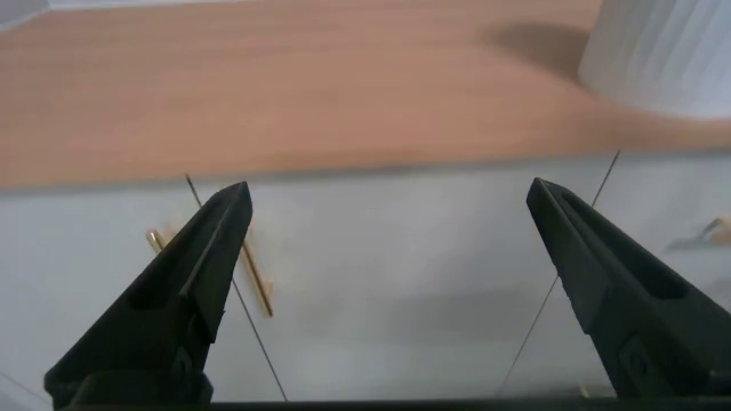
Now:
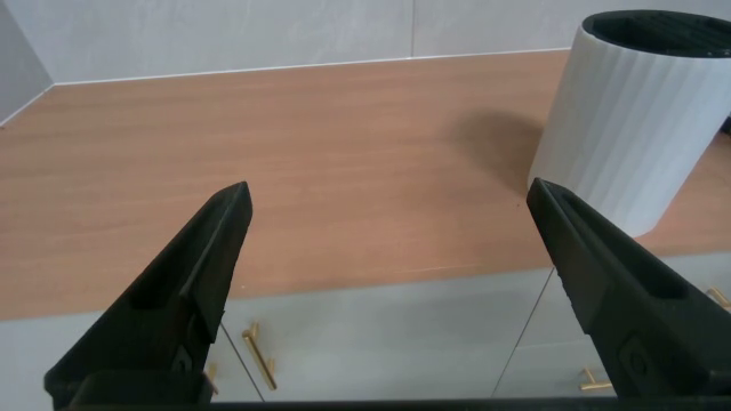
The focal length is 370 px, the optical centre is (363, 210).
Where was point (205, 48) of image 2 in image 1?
out of view
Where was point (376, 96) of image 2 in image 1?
[397, 14]
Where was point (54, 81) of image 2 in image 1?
[50, 3]
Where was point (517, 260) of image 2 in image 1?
[576, 136]
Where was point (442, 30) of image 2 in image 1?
out of view
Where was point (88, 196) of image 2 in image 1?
[66, 84]
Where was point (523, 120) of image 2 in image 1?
[566, 31]
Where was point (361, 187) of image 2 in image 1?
[379, 77]
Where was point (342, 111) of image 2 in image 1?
[358, 24]
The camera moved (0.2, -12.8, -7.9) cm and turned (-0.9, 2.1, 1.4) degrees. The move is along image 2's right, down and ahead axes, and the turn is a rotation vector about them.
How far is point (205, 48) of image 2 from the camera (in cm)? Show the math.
Match in image 1: out of view, so can't triangulate
Depth ≈ 76.4 cm
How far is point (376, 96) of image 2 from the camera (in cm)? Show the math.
Match in image 1: (397, 14)
Lens distortion: small
With the camera's turn undone = (397, 14) rotated by (0.9, -2.1, -1.4) degrees = (379, 6)
Disparity in y = 6 − 96 = -90 px
Pixels from centre = 6 − 210 = -204 px
Depth = (focal length × move down − pixels from centre × move ahead) ÷ disparity = (370 × (-12.8) − (-204) × (-7.9)) ÷ (-90) = (-4736 − 1611.6) ÷ (-90) = -6347.6 ÷ (-90) = 70.5 cm
